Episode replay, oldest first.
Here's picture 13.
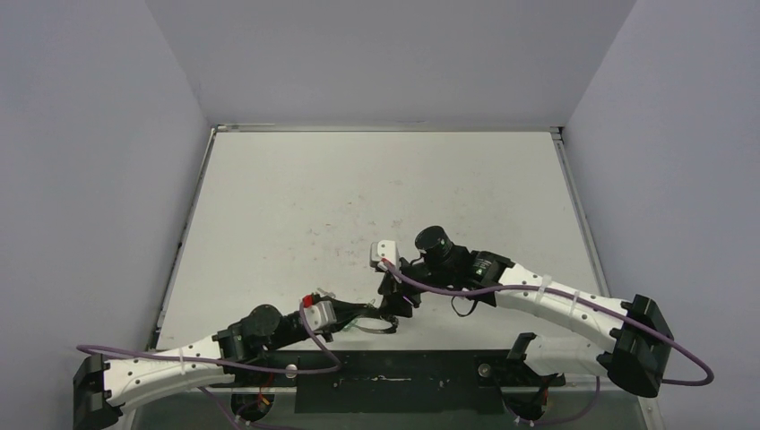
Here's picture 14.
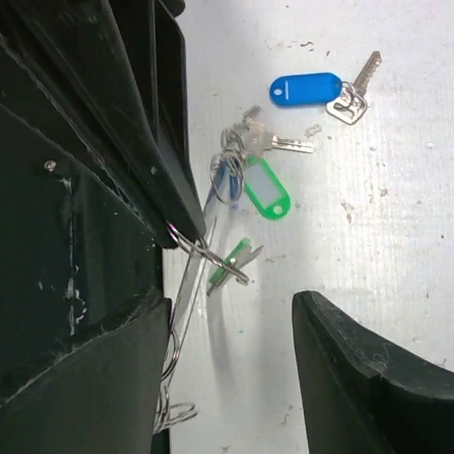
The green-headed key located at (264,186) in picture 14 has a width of 2.4 centimetres.
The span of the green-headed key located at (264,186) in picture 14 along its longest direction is 4.4 centimetres.
